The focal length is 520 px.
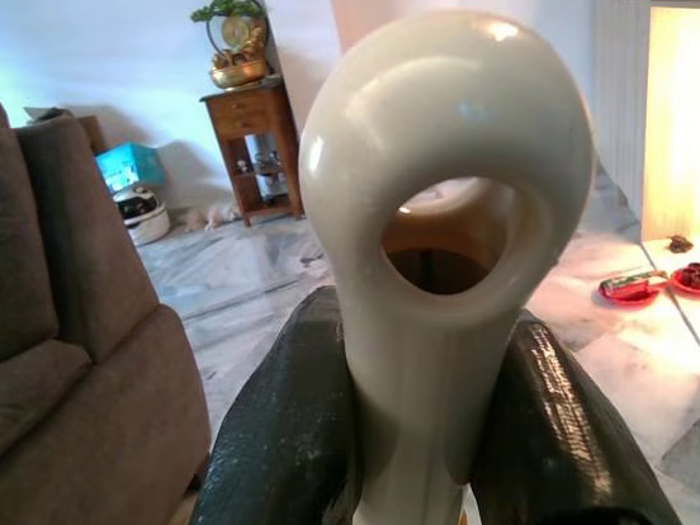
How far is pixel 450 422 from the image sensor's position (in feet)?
0.224

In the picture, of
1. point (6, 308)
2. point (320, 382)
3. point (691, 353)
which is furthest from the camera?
point (691, 353)

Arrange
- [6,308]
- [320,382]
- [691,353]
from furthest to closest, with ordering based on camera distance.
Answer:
[691,353] → [6,308] → [320,382]

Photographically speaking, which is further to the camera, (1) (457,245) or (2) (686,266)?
(2) (686,266)

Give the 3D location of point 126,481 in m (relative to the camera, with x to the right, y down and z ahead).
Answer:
(-0.364, 0.357, 0.855)

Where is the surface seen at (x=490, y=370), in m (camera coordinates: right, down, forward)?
(0.018, 0.014, 0.066)

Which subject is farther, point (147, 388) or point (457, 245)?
point (147, 388)

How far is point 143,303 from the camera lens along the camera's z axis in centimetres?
94.6

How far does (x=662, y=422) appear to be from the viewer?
1033 millimetres

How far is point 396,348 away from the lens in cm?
6.0

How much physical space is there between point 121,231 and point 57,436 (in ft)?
1.125

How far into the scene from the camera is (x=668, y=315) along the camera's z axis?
1329 mm

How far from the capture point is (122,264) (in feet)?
2.974

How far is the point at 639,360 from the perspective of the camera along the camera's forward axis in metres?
1.205

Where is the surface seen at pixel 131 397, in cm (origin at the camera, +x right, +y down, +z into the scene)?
(-36.0, 22.3, 86.8)

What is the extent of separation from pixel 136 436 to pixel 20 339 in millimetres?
238

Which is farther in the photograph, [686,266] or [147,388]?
[686,266]

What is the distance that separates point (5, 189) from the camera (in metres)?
0.780

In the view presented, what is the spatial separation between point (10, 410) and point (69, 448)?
0.317ft

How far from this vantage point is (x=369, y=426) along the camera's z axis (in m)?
0.069

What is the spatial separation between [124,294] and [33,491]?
1.037 ft

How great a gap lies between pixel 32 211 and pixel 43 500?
16.70 inches
